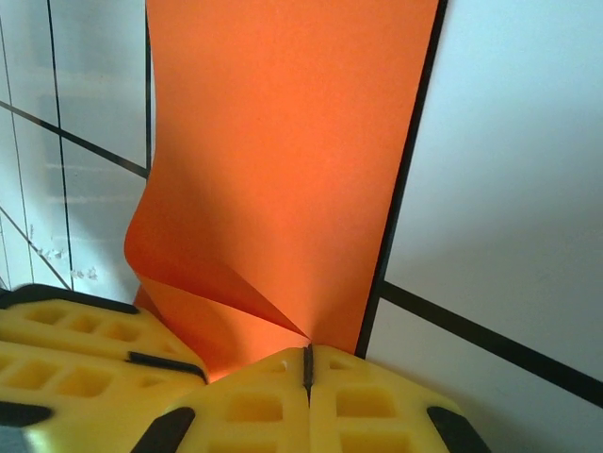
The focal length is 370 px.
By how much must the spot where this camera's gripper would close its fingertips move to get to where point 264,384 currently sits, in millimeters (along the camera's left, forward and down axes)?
(9, -21, -5)

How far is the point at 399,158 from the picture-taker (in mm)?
71

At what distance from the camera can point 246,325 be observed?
0.113m

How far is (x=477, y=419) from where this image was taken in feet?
0.228

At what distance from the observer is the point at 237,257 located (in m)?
0.111

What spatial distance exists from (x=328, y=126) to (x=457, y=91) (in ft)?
0.092

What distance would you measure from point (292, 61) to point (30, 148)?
0.785ft

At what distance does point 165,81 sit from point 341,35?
69mm

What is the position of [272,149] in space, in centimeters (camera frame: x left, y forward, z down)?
(0.7, 9.4, -2.0)

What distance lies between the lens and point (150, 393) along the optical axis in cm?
9.1

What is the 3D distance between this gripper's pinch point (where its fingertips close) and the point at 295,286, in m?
0.021

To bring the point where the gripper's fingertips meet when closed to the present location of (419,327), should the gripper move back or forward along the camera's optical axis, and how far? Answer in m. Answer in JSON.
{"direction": "back", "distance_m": 0.019}

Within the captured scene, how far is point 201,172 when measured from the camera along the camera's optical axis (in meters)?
0.116

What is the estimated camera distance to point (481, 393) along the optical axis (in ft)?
0.223

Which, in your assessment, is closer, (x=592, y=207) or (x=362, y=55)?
(x=592, y=207)

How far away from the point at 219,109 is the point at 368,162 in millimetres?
51

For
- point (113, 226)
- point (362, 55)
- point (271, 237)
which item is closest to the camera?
point (362, 55)

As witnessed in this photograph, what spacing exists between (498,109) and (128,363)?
0.338 ft

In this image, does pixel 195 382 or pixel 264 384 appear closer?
pixel 264 384

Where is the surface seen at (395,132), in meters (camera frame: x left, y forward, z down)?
(-0.018, 0.071, -0.019)

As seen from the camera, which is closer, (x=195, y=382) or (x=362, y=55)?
(x=362, y=55)

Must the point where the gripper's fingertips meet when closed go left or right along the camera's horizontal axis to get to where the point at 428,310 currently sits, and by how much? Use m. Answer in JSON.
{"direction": "right", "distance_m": 0.023}

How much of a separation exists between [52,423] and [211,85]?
90 mm

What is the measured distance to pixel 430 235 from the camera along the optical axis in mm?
70

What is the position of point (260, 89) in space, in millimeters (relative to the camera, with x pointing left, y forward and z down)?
(10, 93, -35)

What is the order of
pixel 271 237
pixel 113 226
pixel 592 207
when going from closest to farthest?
pixel 592 207 < pixel 271 237 < pixel 113 226

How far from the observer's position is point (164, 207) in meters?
0.133
